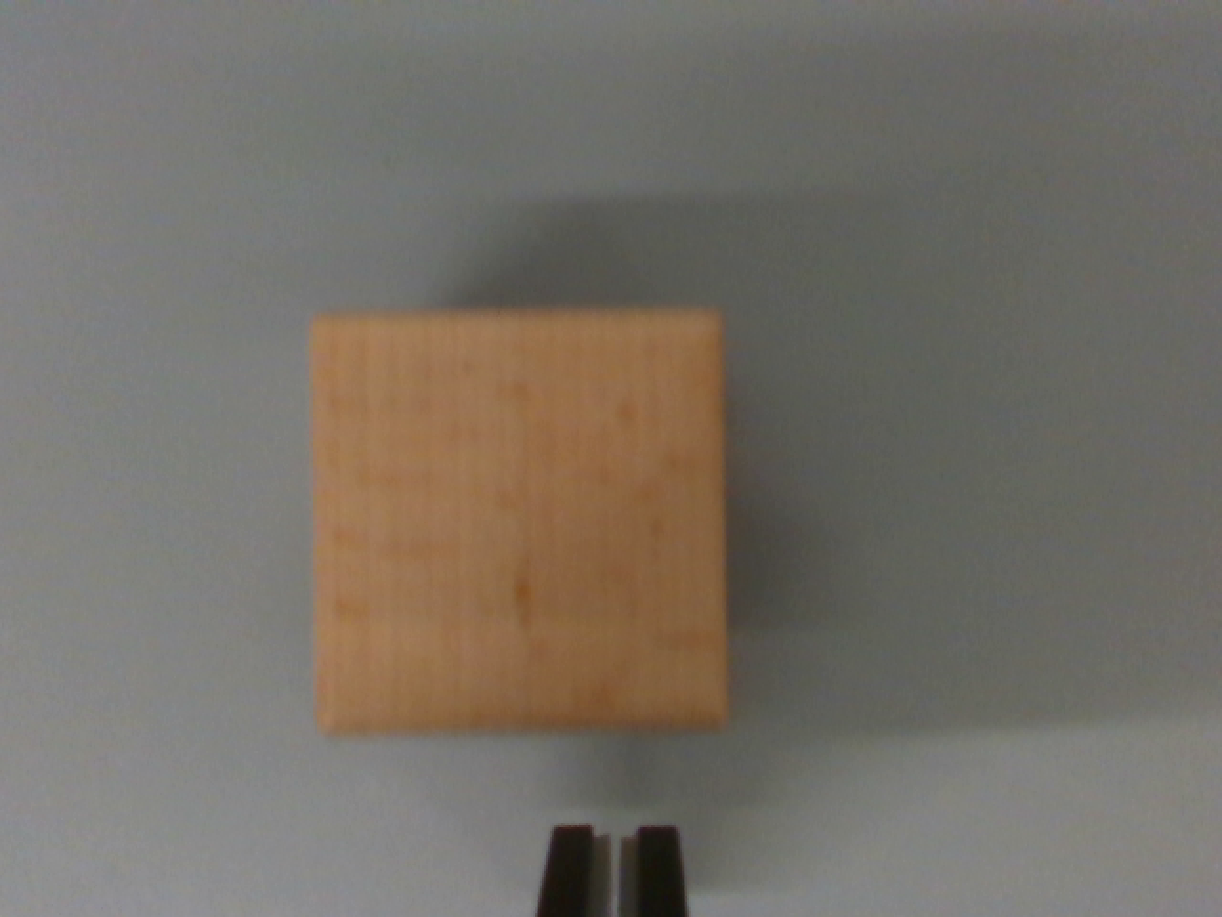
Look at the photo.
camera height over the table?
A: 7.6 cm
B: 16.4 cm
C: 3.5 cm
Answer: B
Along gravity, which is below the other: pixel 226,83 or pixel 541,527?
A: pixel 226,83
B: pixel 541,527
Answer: A
